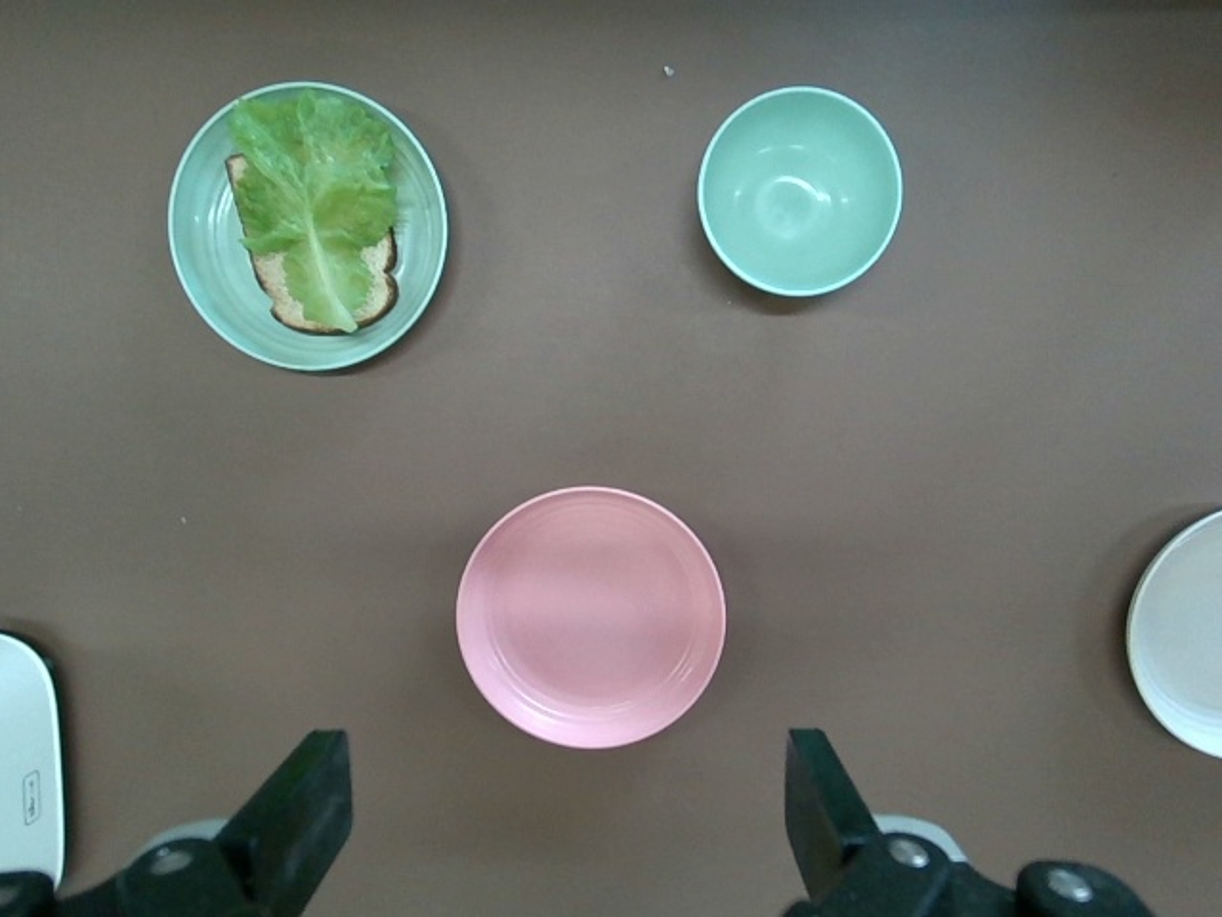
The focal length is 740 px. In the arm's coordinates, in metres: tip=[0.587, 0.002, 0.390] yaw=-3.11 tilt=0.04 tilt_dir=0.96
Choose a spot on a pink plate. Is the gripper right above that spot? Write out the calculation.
Pink plate: at (590, 616)
Where the gripper would land: (616, 489)
Gap right in the image ≈ -0.022 m
Gap up in the image ≈ -0.098 m
Image right, in the arm's axes = (cos(yaw), sin(yaw)) = (cos(-3.11), sin(-3.11)) = (-1.000, -0.032)
Image up, in the arm's axes = (-sin(yaw), cos(yaw)) = (0.032, -1.000)
Move = gap right × image right + gap up × image up = -0.022 × (-1.000, -0.032) + (-0.098) × (0.032, -1.000) = (0.019, 0.099) m
New position = tip + move = (0.587, 0.002) + (0.019, 0.099) = (0.606, 0.101) m
Distance to move = √(0.019² + 0.099²) = 0.101 m
Lined up (within 0.02 m)? 0.101 ≥ 0.02, so no
